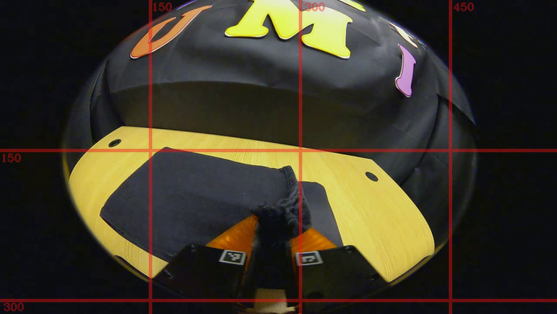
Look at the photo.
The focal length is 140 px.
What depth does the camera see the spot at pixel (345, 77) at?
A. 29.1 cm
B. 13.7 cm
A
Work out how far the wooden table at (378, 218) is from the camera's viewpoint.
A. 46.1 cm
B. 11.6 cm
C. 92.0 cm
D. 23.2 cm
D
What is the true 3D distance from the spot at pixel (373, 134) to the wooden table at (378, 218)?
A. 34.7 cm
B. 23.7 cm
A
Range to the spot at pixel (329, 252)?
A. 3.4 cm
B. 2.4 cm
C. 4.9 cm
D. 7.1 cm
D
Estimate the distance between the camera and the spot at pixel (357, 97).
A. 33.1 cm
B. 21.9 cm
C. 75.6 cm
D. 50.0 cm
A
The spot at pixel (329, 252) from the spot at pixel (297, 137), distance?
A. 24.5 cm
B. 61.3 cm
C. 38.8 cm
C
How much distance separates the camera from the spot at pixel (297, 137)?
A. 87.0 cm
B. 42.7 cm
B
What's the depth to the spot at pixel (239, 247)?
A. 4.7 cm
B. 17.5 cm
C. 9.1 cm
C
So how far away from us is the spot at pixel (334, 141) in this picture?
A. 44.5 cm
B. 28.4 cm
A
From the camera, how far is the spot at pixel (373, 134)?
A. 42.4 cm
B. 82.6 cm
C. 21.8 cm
A
